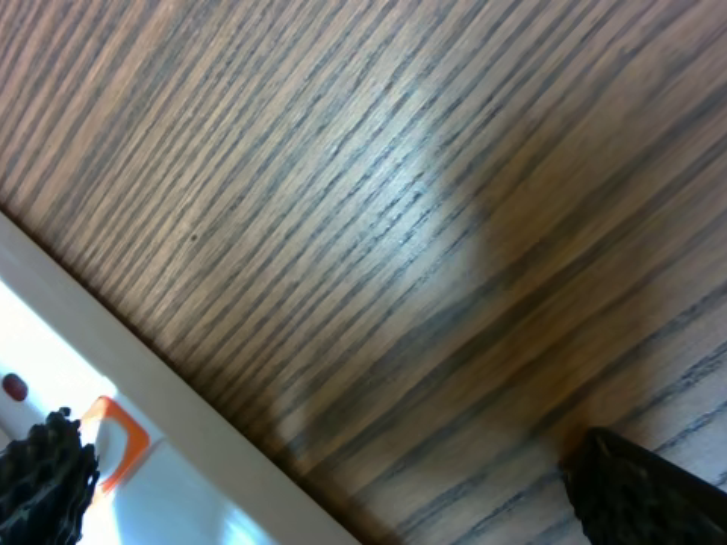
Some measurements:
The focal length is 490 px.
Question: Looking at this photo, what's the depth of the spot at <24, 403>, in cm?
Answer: 10.4 centimetres

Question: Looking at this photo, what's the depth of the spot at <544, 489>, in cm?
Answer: 10.3 centimetres

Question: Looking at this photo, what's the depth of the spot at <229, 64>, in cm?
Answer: 10.3 centimetres

